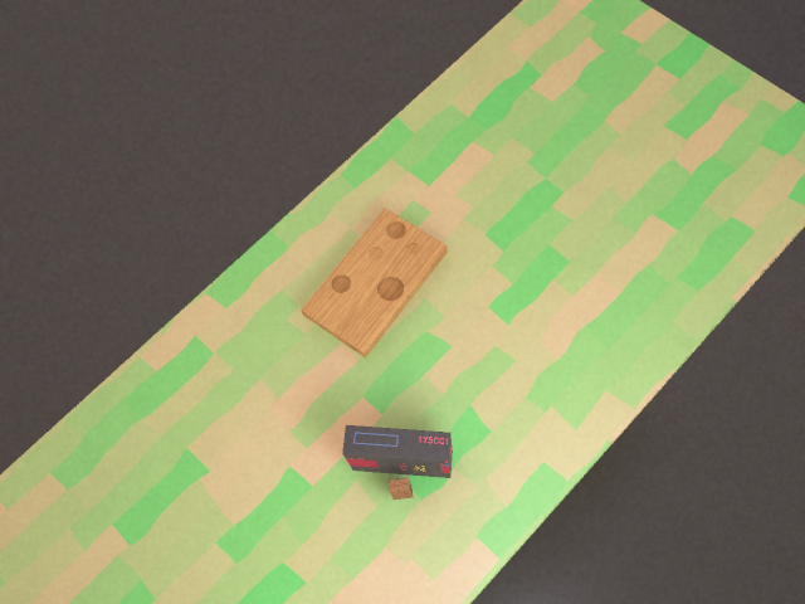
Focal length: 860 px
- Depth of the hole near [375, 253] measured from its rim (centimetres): 0.4
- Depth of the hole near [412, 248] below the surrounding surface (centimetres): 0.4
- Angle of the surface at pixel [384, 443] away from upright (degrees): 90
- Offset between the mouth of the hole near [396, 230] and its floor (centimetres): 1.0
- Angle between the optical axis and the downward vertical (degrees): 23
